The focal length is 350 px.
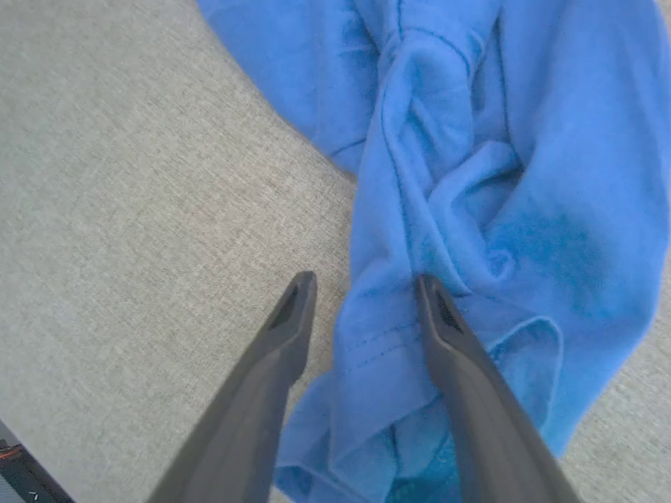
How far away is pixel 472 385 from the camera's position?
0.228 ft

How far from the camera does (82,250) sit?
0.151 meters

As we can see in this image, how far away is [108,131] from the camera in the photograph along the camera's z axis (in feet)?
0.499

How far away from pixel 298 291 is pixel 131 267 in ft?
0.287

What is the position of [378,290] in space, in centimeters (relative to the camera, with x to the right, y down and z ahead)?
(1.3, 1.2, 10.5)

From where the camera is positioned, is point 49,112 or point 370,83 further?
point 49,112

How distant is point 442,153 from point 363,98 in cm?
3.4

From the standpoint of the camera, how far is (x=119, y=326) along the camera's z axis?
146mm

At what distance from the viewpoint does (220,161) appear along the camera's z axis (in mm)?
142

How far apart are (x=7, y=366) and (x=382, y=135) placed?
0.191 m

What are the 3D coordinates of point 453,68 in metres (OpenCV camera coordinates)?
(0.036, -0.055, 0.101)

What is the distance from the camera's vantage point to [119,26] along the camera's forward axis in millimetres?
158

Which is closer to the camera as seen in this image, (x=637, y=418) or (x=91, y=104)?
(x=637, y=418)

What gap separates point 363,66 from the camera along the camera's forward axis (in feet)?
0.387

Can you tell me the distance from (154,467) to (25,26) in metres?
0.214

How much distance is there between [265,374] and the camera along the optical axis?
2.93 inches

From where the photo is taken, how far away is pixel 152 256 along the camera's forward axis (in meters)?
0.144

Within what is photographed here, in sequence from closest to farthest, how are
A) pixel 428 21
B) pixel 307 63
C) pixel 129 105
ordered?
pixel 428 21
pixel 307 63
pixel 129 105

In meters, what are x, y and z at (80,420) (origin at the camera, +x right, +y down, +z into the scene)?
(-0.107, 0.071, 0.147)

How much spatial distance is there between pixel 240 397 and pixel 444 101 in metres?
0.099

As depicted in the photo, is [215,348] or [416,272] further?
[215,348]

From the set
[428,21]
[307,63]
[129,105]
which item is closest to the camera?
[428,21]

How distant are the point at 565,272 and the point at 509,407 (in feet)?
0.193
